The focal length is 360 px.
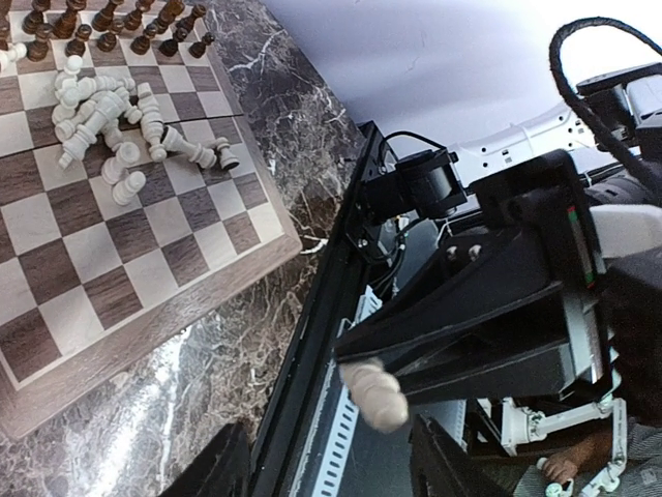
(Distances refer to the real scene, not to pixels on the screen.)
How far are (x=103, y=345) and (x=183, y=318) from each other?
0.059 metres

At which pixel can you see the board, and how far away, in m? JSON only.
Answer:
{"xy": [103, 299], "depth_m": 0.180}

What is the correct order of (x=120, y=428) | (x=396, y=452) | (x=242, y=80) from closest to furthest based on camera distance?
(x=120, y=428) < (x=242, y=80) < (x=396, y=452)

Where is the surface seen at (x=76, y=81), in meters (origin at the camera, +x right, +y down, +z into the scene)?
(-0.156, -0.107, 0.170)

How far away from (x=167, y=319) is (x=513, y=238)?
0.200 metres

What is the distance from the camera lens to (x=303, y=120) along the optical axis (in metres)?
0.454

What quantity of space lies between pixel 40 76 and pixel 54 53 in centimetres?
2.5

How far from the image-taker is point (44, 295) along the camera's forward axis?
0.151 meters

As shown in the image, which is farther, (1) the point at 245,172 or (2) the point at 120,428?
(1) the point at 245,172

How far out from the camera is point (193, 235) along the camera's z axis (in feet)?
0.803

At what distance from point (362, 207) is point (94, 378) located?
0.394m

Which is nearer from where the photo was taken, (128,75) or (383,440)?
(128,75)

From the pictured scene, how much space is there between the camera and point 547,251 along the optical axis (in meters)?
0.102

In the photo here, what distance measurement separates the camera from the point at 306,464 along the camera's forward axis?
11.44 inches

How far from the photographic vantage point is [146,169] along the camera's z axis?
0.223 metres

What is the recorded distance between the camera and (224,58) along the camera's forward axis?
1.174 ft

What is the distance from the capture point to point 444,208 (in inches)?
16.80

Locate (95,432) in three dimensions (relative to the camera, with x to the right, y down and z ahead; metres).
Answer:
(-0.140, 0.112, 0.168)
